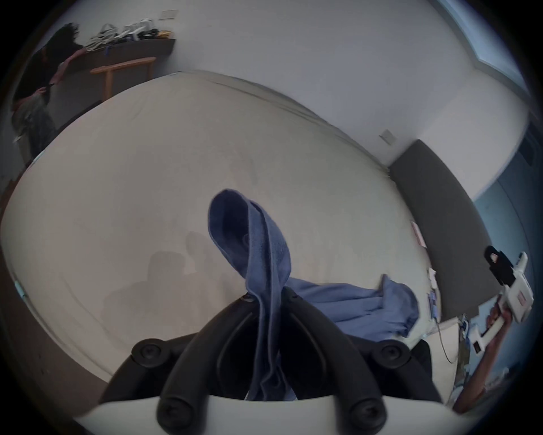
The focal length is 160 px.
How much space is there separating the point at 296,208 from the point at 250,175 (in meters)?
0.13

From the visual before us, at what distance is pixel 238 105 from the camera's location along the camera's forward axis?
22.77 inches

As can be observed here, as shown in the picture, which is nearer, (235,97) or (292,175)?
(292,175)

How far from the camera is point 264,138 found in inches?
19.45

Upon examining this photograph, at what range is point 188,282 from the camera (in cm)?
19.6

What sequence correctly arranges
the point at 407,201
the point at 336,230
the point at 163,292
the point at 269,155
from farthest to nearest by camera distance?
the point at 407,201 > the point at 269,155 > the point at 336,230 > the point at 163,292

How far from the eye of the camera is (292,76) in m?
0.87

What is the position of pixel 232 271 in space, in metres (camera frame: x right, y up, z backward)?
(-0.061, -0.083, -0.235)

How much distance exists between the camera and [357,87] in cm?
85.2

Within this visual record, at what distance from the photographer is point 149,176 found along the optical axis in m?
0.25

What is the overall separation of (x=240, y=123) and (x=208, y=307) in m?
0.54

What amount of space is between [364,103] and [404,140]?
0.59 meters

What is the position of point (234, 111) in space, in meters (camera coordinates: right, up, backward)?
(-0.148, 0.421, -0.531)

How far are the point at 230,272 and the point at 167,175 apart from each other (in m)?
0.22

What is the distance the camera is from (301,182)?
0.44m

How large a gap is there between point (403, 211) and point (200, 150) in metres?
1.20

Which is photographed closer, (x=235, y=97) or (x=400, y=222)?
(x=235, y=97)

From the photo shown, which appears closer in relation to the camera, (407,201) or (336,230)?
(336,230)

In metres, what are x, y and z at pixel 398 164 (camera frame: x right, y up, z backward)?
(1.248, 0.530, -1.197)

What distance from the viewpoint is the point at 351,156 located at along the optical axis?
0.87m

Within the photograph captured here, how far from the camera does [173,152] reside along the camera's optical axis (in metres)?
0.30

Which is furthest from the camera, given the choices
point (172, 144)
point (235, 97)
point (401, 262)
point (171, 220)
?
point (235, 97)

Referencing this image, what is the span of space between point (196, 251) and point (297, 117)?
90.2 cm
